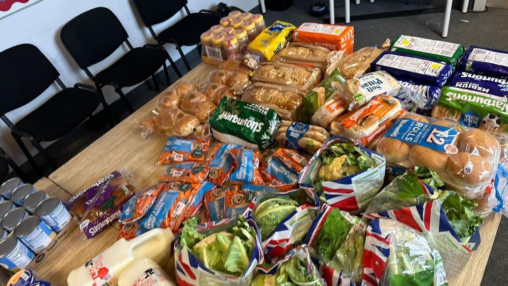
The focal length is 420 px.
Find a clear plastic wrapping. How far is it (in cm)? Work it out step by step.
Location: (443, 151)
Opposite edges: (386, 132), (495, 170)
Size in pixels = √((495 - 386)² + (170 - 132)²) = 115 px
Real size ≈ 27.3 cm
Distance from the camera = focal length × real size / size in pixels = 420 × 27.3 / 115 = 99.7 cm
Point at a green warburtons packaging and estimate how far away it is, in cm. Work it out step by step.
Location: (428, 48)
Opposite edges: (392, 41), (461, 54)
Size in pixels = √((461 - 392)² + (54 - 41)²) = 70 px
Real size ≈ 22.5 cm
Distance from the camera = focal length × real size / size in pixels = 420 × 22.5 / 70 = 135.0 cm
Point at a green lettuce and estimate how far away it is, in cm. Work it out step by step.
Location: (331, 234)
Opposite edges: (322, 256), (341, 213)
Size in pixels = √((341 - 322)² + (256 - 213)²) = 47 px
Real size ≈ 10.1 cm
Distance from the camera = focal length × real size / size in pixels = 420 × 10.1 / 47 = 90.3 cm
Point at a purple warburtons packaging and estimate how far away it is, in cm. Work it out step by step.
Location: (101, 203)
Opposite edges: (79, 224), (126, 179)
Size in pixels = √((126 - 79)² + (224 - 179)²) = 65 px
Real size ≈ 18.7 cm
Distance from the camera = focal length × real size / size in pixels = 420 × 18.7 / 65 = 120.8 cm
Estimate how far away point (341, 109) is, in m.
1.226
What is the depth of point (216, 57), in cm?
176.2
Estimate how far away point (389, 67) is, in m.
1.304
